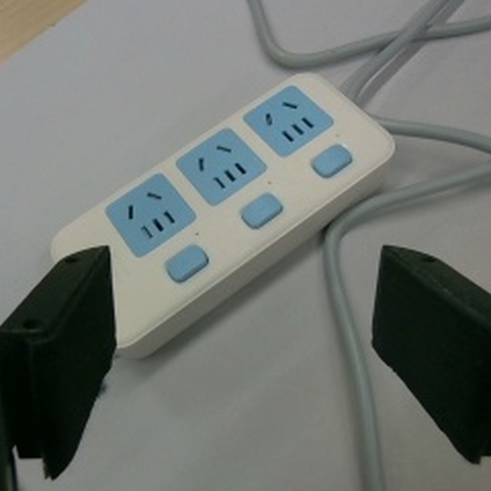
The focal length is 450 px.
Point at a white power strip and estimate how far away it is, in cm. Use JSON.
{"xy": [205, 219], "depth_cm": 20.8}
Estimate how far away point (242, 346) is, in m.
0.21
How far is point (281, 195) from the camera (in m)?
0.21
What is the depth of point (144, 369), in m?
0.21
